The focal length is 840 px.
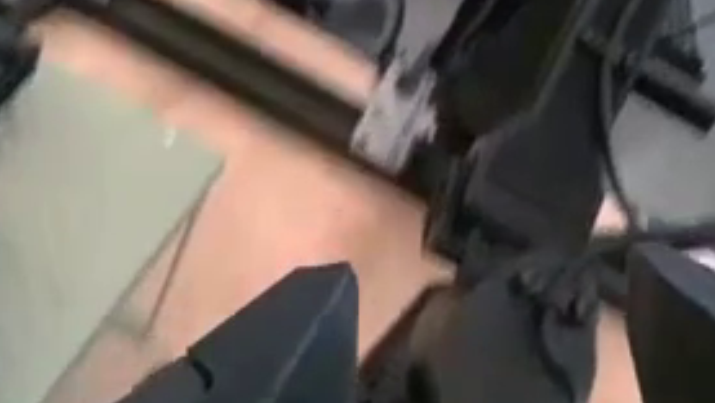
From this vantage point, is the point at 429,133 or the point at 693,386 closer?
the point at 693,386

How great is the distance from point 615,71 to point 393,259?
1.064ft

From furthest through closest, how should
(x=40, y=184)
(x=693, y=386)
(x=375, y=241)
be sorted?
(x=375, y=241)
(x=40, y=184)
(x=693, y=386)

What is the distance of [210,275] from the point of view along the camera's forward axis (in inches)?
23.18

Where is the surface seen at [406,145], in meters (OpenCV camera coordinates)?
(0.046, -0.052, 0.768)

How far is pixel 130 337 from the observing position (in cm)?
52.8

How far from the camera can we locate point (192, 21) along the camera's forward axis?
780 millimetres

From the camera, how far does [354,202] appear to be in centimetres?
71.0

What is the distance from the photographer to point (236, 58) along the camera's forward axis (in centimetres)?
76.9

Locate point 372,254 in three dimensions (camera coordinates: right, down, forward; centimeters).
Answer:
(1.3, 4.1, 67.3)

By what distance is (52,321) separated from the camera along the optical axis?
1.089 ft

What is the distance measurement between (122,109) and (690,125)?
0.88m

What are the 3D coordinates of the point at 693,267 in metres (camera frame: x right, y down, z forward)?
(0.039, 0.008, 0.095)

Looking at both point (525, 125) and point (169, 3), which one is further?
point (169, 3)

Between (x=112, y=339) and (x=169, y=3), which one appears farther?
(x=169, y=3)

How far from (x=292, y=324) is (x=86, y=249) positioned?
300mm

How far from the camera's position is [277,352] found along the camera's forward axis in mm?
78

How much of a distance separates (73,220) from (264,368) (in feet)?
1.04

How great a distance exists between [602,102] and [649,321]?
1.011 feet

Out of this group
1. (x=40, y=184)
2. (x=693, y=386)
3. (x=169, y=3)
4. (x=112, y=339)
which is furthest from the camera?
(x=169, y=3)

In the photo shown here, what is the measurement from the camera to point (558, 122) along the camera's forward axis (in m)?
0.39

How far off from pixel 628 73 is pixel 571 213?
0.240ft

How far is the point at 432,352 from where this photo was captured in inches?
12.53
